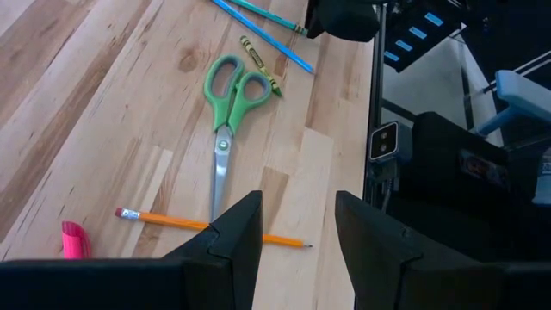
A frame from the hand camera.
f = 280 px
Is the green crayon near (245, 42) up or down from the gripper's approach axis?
You'd move up.

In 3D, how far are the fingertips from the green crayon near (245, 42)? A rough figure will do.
Estimated at 302 mm.

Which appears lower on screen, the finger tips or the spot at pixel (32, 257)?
The spot at pixel (32, 257) is lower in the picture.

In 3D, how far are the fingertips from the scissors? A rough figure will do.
Estimated at 221 mm.

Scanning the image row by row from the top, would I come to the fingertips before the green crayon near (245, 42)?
No.

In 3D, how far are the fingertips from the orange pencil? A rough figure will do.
Estimated at 193 mm.

